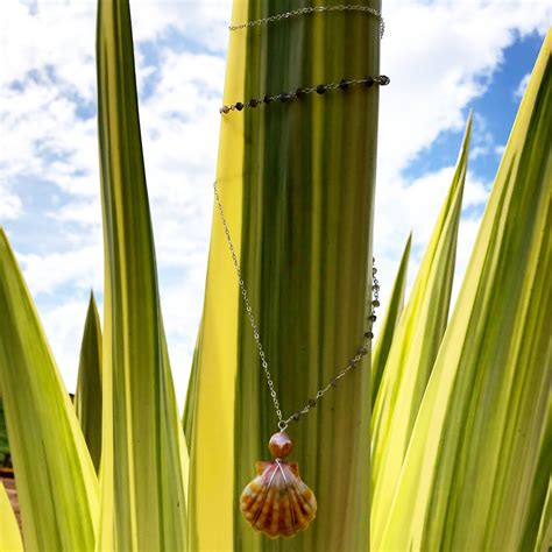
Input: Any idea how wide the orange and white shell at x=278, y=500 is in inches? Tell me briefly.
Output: Around 1 inch, I'd say.
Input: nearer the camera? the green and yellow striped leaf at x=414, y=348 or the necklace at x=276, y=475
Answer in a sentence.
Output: The necklace is closer to the camera.
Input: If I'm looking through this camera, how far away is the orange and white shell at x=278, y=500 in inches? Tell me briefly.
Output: Close to 14 inches.
